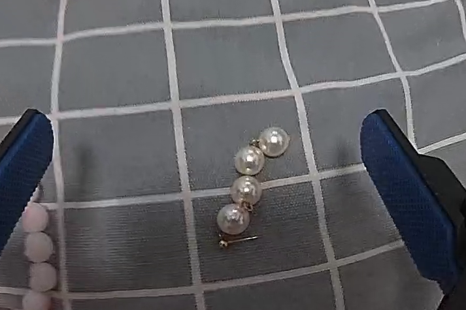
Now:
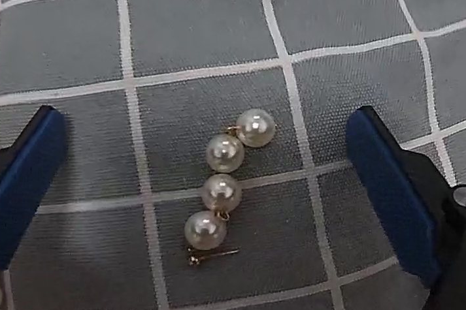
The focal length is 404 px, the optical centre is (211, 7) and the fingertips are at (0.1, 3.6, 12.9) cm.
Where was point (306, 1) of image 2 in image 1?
[314, 45]
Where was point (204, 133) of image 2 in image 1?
[233, 144]
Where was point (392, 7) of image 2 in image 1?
[381, 51]
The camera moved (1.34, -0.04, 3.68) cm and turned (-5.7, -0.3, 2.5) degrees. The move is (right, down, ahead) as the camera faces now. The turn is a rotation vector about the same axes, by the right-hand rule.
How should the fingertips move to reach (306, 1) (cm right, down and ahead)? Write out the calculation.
In image 1: (314, 45)
Lens distortion: small
Without the rotation = (314, 45) rotated by (5.7, 0.3, -2.5) degrees = (317, 0)
Disparity in x = 317 - 306 = 11 px
Pixels from centre = 317 - 211 = 106 px
Depth = (focal length × move right - pixels from centre × move ahead) / disparity = (404 × 1.34 - 106 × 3.68) / 11 = (541.36 - 390.08) / 11 = 151.28 / 11 = 13.8 cm
Right of the camera = (x - centre x) × depth / focal length = (306 - 211) × 13.8 / 404 = 3.2 cm
Down from the camera = (y - centre y) × depth / focal length = (1 - 7) × 13.8 / 404 = -0.2 cm
From the fingertips = (right, down, depth) - fingertips = (3.2, -0.2, 13.8) - (0.1, 3.6, 12.9) = (3.1, -3.8, 0.9) cm
Between the fingers? no
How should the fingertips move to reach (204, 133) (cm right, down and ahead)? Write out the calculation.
In image 1: (233, 144)
Lens distortion: small
Without the rotation = (233, 144) rotated by (5.7, 0.3, -2.5) degrees = (239, 99)
Disparity in x = 239 - 204 = 35 px
Pixels from centre = 239 - 211 = 28 px
Depth = (focal length × move right - pixels from centre × move ahead) / disparity = (404 × 1.34 - 28 × 3.68) / 35 = (541.36 - 103.04) / 35 = 438.32 / 35 = 12.5 cm
Right of the camera = (x - centre x) × depth / focal length = (204 - 211) × 12.5 / 404 = -0.2 cm
Down from the camera = (y - centre y) × depth / focal length = (133 - 7) × 12.5 / 404 = 3.9 cm
From the fingertips = (right, down, depth) - fingertips = (-0.2, 3.9, 12.5) - (0.1, 3.6, 12.9) = (-0.3, 0.3, -0.4) cm
Between the fingers? yes
